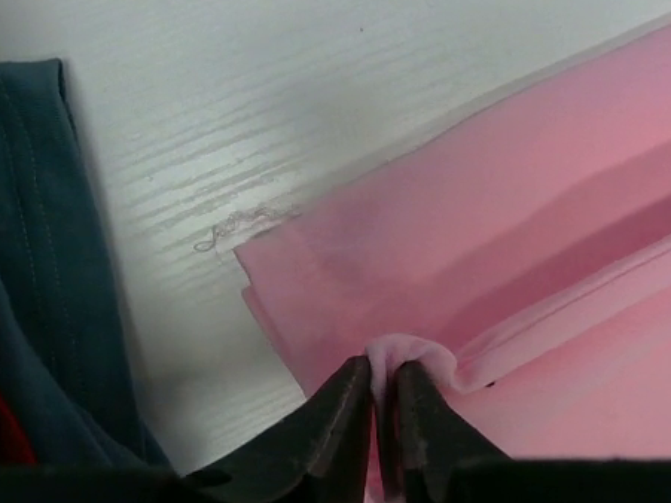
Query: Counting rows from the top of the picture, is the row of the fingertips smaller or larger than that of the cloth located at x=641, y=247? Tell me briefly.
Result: The row number is larger for the fingertips.
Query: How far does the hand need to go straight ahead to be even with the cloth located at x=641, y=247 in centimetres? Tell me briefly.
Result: Estimated 5.9 cm.
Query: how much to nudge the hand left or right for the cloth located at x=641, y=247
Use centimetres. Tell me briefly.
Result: Maybe 8.5 cm right.
